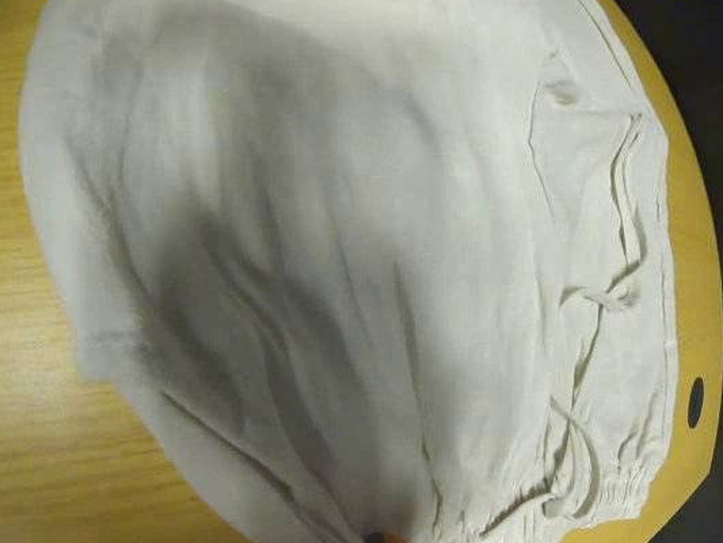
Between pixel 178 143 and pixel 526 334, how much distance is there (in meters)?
0.148

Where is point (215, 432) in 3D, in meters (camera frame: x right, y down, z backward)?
(-0.039, 0.047, -0.102)

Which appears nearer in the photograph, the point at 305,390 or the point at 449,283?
the point at 305,390

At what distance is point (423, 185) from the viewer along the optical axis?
0.152 meters

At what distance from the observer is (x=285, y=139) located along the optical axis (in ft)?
0.419

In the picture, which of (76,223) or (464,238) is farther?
(464,238)

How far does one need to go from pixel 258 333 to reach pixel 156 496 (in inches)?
2.51

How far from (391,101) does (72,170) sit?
111mm

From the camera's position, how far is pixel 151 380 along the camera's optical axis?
0.312 ft

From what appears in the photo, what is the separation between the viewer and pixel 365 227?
0.451 ft

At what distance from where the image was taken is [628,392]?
21.8 cm

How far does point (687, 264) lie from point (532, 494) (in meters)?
0.310

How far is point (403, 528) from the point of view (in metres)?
0.130

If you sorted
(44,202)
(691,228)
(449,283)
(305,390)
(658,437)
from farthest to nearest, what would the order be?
(691,228) > (658,437) > (449,283) > (305,390) > (44,202)

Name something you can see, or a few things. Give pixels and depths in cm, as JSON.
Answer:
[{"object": "trousers", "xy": [338, 231], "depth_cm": 13.2}]

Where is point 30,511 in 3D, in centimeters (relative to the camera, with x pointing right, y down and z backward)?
(-9.8, 7.4, -8.0)

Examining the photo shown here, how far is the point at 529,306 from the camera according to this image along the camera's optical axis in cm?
16.9

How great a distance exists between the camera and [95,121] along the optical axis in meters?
0.099
